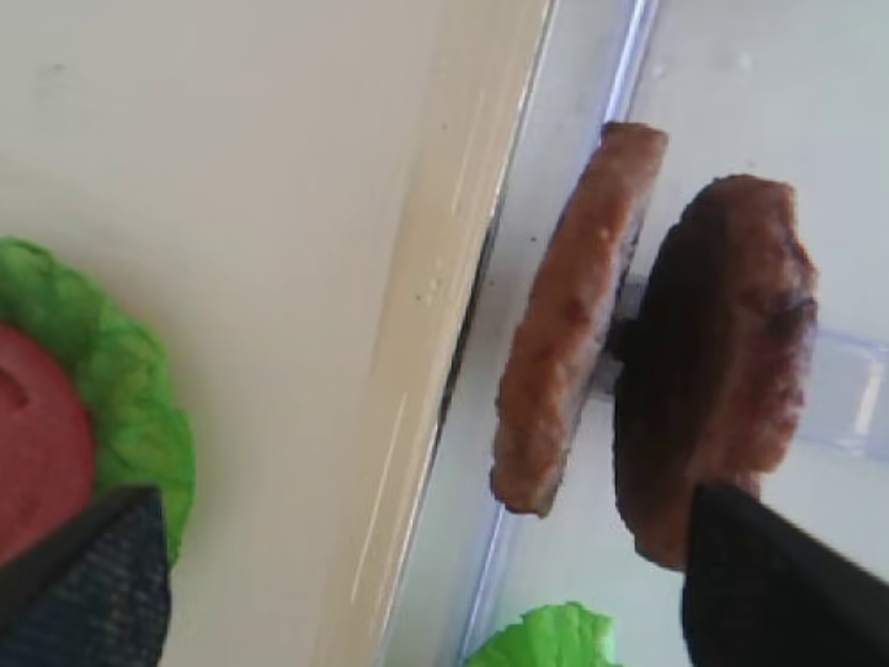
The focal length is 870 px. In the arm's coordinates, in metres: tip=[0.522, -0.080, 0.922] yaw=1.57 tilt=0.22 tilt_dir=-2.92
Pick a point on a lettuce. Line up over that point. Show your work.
Lettuce: at (6, 280)
Where the gripper would land: (446, 373)
Offset right in the picture ≈ -0.117 m
Offset up in the picture ≈ 0.028 m
Picture right, in the arm's axes = (cos(yaw), sin(yaw)) = (cos(1.57), sin(1.57)) = (0.001, 1.000)
Picture up, in the arm's axes = (-sin(yaw), cos(yaw)) = (-1.000, 0.001)
Move = offset right × picture right + offset up × picture up = -0.117 × (0.001, 1.000) + 0.028 × (-1.000, 0.001) = (-0.028, -0.117) m
Target = tip + move = (0.522, -0.080) + (-0.028, -0.117) = (0.494, -0.197) m
Length of the move = √((-0.028)² + (-0.117)²) = 0.120 m
Lined up to begin with (within 0.02 m)? 0.120 ≥ 0.02, so no
